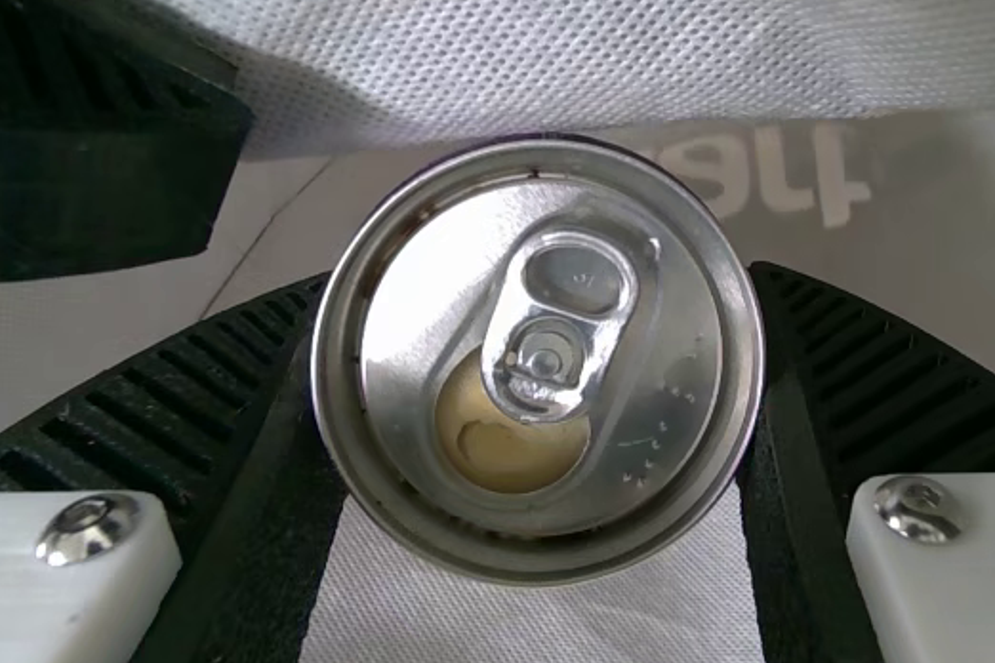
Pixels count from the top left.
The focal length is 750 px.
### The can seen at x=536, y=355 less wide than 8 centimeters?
Yes

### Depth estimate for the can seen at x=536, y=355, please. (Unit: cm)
8.9

